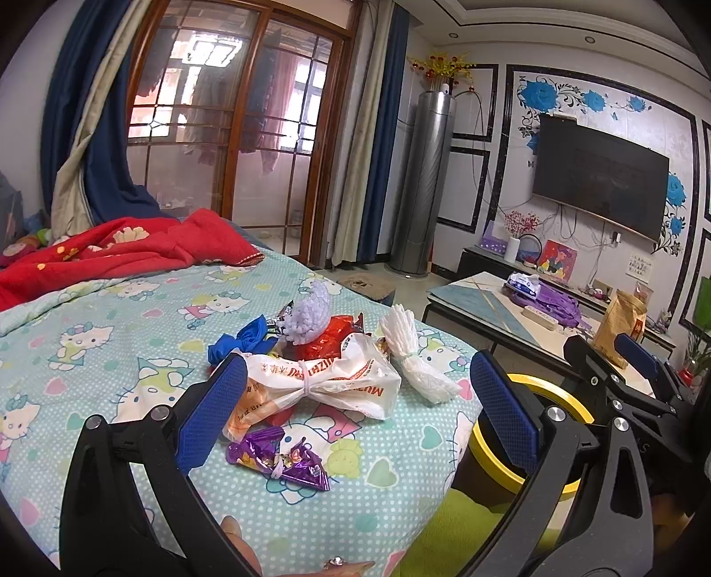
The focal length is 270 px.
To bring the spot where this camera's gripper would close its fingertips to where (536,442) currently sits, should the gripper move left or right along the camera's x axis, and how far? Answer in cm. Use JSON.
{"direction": "right", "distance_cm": 5.3}

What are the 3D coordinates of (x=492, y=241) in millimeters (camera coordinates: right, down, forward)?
(1199, -359, 2165)

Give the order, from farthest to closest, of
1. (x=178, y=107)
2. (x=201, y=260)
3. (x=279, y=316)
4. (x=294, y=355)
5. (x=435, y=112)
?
(x=435, y=112), (x=178, y=107), (x=201, y=260), (x=279, y=316), (x=294, y=355)

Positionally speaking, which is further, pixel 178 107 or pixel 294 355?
pixel 178 107

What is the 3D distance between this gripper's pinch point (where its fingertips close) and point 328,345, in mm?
169

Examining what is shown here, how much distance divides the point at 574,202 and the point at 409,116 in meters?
1.739

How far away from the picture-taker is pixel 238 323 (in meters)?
0.372

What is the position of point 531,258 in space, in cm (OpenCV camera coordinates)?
(148.5, -20.1, 196.5)

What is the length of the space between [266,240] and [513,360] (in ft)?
6.338

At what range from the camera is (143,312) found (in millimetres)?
330

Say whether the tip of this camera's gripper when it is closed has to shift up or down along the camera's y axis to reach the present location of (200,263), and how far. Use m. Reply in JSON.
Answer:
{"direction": "up", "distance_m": 0.078}

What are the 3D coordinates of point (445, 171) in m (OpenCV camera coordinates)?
(0.855, -1.048, 2.341)

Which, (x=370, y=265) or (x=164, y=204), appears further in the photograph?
(x=370, y=265)

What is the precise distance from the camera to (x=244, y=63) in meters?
1.343

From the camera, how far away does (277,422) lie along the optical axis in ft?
0.710

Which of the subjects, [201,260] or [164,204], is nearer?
[201,260]

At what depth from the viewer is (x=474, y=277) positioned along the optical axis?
132.9cm

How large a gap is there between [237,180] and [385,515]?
6.700ft

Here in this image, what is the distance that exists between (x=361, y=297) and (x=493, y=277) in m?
1.144

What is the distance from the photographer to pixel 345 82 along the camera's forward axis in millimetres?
1857

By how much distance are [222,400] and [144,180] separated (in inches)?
73.64

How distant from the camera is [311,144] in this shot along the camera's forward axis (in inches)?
80.63

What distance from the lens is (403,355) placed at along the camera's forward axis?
31.4 centimetres

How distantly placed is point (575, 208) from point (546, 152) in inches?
20.61

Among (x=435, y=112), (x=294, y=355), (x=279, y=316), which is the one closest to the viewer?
(x=294, y=355)

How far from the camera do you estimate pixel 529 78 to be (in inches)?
63.39

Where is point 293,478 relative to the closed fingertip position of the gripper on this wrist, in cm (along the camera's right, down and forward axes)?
(-4.5, 11.1, 3.1)
